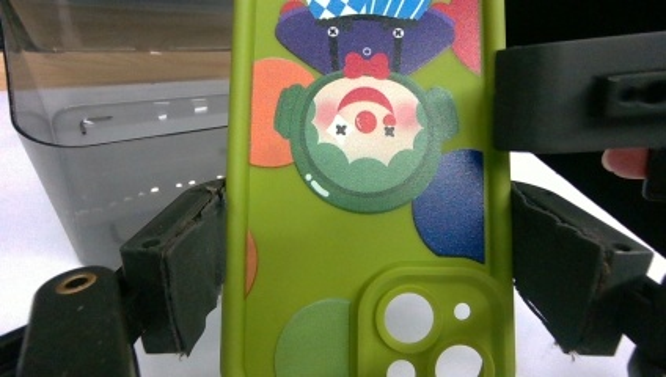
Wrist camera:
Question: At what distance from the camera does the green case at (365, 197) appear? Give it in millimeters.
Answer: 83

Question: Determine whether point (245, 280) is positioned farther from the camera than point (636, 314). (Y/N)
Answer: Y.

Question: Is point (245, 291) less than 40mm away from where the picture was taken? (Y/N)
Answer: N.

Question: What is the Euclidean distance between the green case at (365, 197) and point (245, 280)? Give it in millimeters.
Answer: 35

